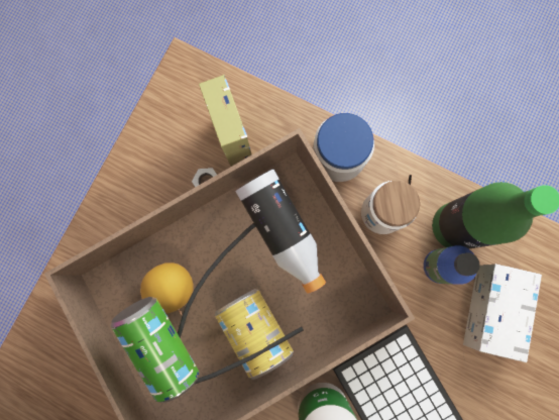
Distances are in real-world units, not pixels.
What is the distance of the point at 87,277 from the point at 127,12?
1.340 metres

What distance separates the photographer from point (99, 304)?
860mm

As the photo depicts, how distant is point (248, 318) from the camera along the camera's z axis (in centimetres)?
78.3

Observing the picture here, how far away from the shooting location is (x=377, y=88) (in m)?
1.880

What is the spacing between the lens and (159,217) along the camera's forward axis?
31.02 inches

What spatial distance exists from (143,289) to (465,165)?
4.431 ft

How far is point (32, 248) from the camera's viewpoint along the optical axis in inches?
71.92

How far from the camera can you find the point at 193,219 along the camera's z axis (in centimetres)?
87.5

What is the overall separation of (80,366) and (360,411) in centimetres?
42.9

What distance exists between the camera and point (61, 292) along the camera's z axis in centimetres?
75.4

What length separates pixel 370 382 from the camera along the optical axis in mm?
829

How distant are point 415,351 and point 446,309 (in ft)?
0.272

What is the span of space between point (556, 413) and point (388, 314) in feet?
0.939

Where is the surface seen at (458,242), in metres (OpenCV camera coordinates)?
(0.254, 0.046, 0.791)

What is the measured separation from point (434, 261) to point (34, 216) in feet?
4.809

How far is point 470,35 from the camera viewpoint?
189.9 centimetres

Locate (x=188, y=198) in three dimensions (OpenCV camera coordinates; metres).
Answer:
(-0.127, -0.016, 0.772)

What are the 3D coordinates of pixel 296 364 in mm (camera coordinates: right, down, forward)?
(25, 234, 847)
